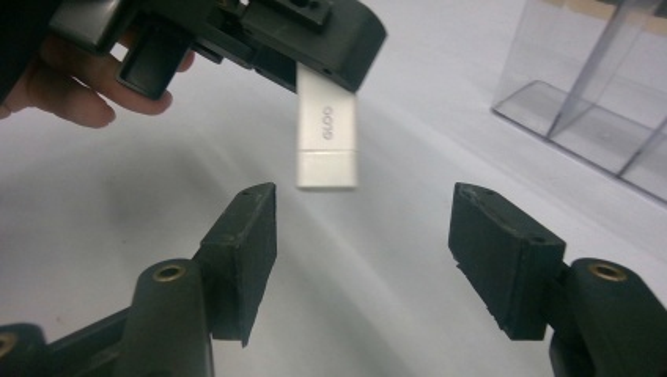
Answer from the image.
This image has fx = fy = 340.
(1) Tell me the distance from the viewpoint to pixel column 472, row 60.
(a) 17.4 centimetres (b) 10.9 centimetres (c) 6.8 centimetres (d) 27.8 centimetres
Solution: d
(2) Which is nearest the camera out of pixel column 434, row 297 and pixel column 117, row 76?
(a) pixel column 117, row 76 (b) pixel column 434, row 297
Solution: a
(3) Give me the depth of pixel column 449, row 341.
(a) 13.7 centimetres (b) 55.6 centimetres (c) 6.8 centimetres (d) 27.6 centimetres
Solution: a
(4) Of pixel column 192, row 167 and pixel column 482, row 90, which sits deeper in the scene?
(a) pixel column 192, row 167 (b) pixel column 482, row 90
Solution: b
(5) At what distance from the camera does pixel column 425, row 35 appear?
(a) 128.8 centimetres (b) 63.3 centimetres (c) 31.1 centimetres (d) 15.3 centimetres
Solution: c
